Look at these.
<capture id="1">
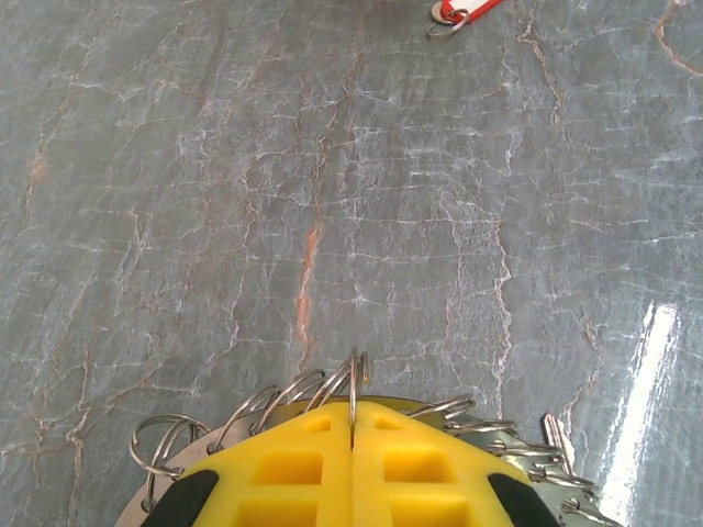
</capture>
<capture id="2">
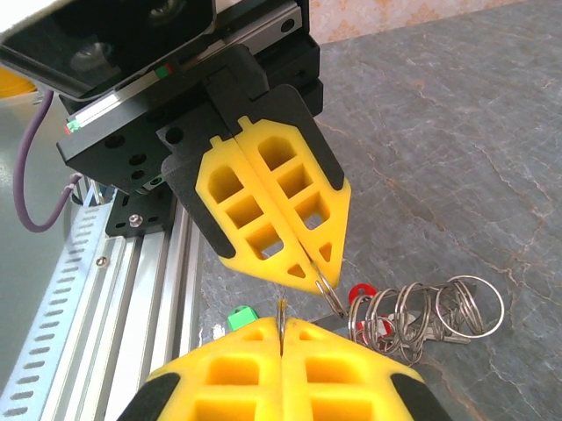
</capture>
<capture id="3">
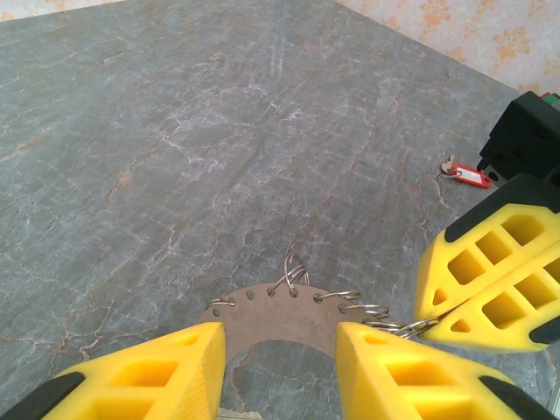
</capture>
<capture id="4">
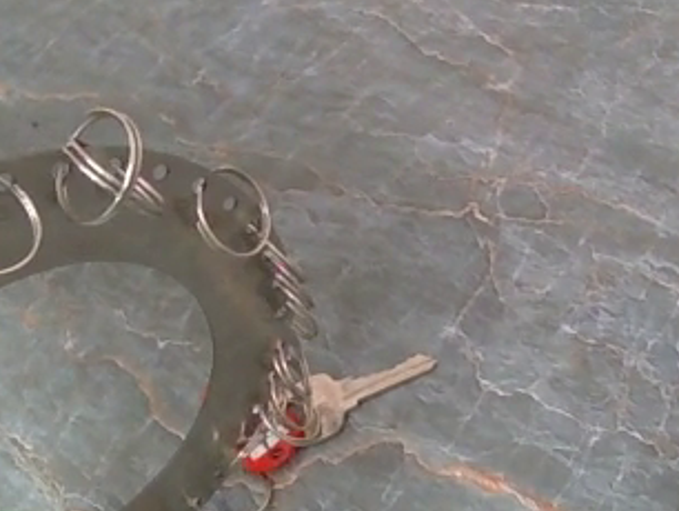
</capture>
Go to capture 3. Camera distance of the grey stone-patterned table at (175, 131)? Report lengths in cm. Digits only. 36.1
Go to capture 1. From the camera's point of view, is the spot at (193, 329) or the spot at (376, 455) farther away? spot at (193, 329)
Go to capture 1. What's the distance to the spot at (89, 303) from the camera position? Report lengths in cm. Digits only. 20.2
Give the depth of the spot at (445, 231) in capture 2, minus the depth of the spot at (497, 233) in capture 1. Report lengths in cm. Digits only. 9.9
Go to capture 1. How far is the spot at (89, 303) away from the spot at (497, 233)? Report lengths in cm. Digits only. 19.0
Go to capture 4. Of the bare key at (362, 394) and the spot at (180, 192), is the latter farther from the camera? No
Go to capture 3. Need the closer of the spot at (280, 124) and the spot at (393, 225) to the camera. spot at (393, 225)
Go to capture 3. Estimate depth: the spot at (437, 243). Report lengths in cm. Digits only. 13.4
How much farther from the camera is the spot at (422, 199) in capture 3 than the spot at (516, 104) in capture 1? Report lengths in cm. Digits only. 13.4
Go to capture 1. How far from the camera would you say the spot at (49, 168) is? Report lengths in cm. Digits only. 23.9
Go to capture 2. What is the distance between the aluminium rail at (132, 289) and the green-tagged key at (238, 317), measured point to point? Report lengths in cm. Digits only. 11.2
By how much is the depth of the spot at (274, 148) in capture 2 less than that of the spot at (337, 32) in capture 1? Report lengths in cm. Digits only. 13.4
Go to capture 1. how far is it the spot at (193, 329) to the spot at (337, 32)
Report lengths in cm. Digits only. 18.7
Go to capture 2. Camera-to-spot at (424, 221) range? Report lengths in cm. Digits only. 29.9
